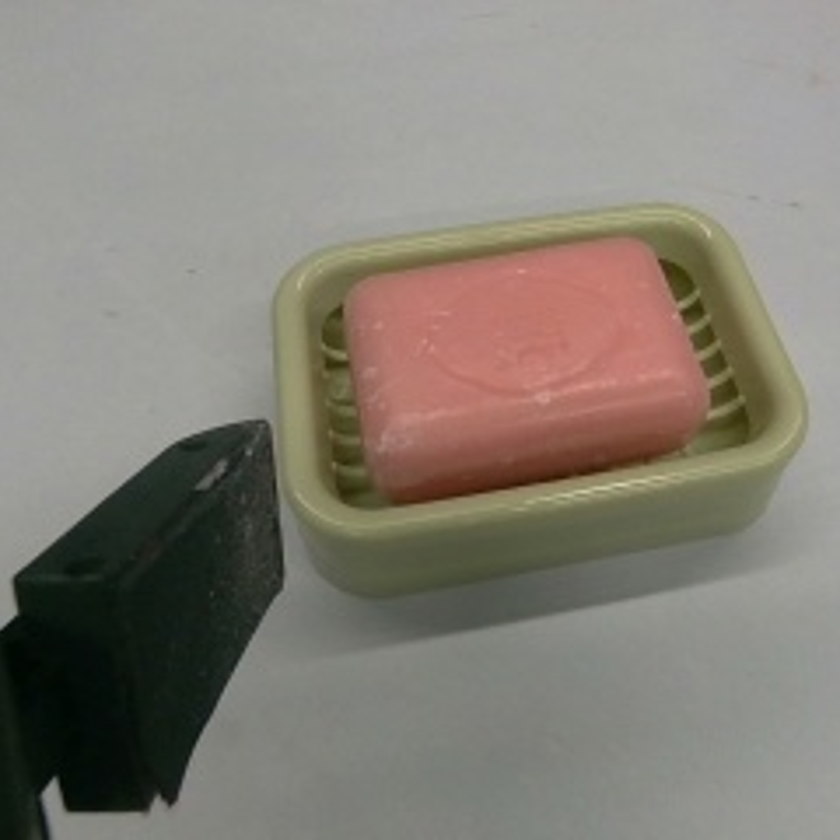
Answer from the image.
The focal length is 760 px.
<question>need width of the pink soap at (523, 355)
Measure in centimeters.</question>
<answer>Approx. 7.4 centimetres</answer>
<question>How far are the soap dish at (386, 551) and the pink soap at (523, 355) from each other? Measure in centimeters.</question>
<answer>Approx. 5.2 centimetres</answer>
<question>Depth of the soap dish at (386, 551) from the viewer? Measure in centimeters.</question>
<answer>Approx. 16.4 centimetres</answer>
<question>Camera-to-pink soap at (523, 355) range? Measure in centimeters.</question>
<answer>Approx. 16.6 centimetres</answer>
